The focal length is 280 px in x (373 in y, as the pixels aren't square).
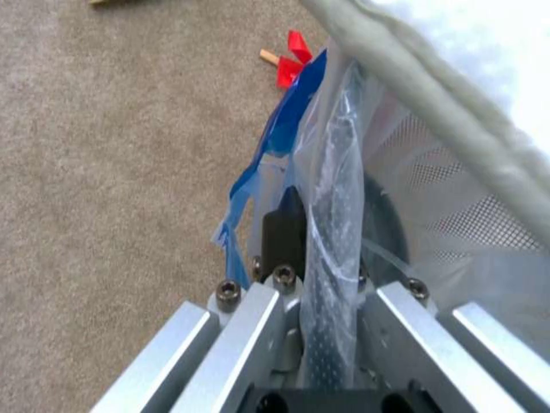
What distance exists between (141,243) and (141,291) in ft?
0.159

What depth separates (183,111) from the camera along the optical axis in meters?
0.446

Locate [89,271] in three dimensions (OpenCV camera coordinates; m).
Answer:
(-0.239, 0.061, 0.358)

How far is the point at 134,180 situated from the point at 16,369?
209 mm

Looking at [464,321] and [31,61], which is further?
[31,61]

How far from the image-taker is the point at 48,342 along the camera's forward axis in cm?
33.0

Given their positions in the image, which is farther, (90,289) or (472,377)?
(90,289)

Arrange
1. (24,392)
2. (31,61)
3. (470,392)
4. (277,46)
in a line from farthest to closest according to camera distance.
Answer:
(277,46) > (31,61) > (24,392) > (470,392)

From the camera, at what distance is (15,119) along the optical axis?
379mm

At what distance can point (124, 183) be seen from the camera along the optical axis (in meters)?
0.396

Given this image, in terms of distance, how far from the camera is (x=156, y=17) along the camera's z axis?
47.3 centimetres

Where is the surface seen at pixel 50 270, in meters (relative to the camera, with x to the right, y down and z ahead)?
(-0.281, 0.059, 0.347)

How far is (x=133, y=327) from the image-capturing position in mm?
356

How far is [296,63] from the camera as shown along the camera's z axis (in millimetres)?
482

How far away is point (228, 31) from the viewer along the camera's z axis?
0.502 metres

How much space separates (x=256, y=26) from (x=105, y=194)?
34.1cm

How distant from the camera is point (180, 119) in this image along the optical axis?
44.1 cm

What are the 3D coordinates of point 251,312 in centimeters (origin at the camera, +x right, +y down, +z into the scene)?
(-0.7, 2.3, 8.3)

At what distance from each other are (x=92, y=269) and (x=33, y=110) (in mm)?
193

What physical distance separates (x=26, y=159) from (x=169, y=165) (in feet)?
0.596

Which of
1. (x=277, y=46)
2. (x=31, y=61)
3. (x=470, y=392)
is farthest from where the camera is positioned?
(x=277, y=46)

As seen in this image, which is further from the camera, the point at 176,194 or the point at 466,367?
the point at 176,194

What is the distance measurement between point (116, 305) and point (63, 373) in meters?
0.076
